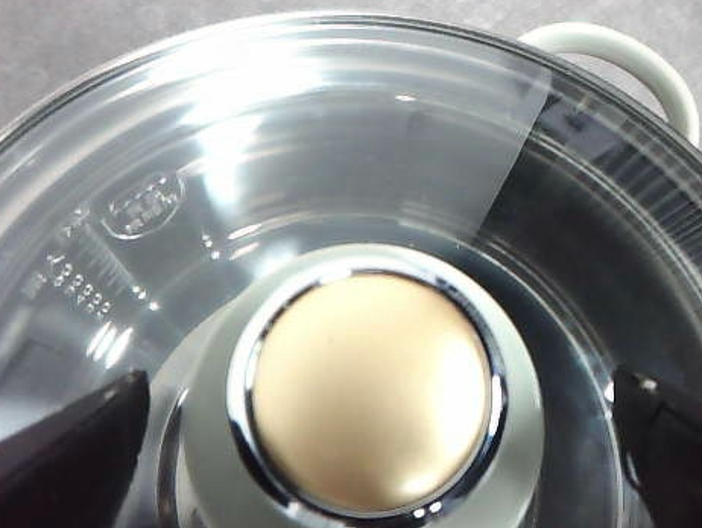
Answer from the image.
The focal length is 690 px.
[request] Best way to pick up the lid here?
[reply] Grip the center knob and lift straight up
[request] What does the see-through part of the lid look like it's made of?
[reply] Clear glass
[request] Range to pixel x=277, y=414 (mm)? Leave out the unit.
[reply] 114
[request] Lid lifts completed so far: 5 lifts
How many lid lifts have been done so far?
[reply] 5 lifts have been completed so far.
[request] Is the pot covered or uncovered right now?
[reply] Covered, lid on
